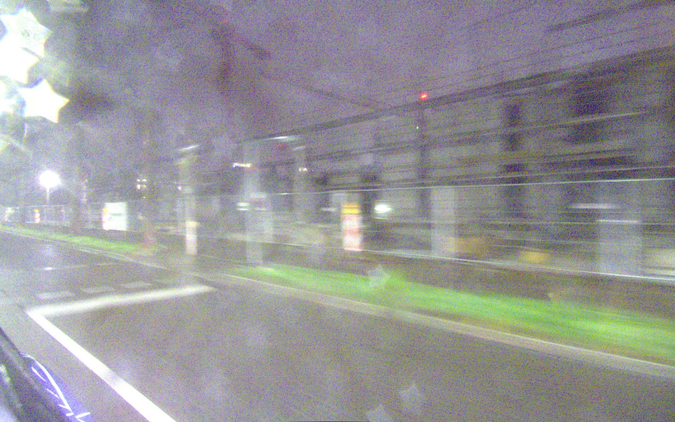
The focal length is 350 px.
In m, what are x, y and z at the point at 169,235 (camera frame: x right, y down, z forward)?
(-8.37, 1.31, 18.11)

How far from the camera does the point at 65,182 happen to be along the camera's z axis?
77517 mm

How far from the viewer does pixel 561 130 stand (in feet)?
53.0

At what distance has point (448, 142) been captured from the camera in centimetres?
1852

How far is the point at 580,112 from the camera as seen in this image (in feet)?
45.9

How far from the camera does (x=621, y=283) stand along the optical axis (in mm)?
6453

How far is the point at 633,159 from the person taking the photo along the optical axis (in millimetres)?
14507

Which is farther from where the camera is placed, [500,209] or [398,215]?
[398,215]

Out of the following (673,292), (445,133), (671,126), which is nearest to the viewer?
(673,292)

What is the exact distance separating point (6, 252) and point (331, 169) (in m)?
16.7

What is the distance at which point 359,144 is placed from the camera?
2224 centimetres

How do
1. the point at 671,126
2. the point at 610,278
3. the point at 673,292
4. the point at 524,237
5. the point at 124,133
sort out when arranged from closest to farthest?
the point at 673,292, the point at 610,278, the point at 671,126, the point at 524,237, the point at 124,133

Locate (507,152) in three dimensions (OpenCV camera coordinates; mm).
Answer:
(8307, -2634, 16649)

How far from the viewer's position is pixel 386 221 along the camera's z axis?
63.3 ft

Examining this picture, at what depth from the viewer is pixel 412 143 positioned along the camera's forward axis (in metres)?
19.3

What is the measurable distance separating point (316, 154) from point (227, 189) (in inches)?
520

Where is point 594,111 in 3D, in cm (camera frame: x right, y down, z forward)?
(1023, -372, 1369)

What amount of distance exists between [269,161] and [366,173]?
312 inches

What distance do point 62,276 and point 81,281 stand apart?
0.94 metres

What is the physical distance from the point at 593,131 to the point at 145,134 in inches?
869

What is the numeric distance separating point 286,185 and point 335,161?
5110 mm

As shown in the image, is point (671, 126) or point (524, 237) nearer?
point (671, 126)

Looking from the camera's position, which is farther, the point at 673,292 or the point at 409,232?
the point at 409,232
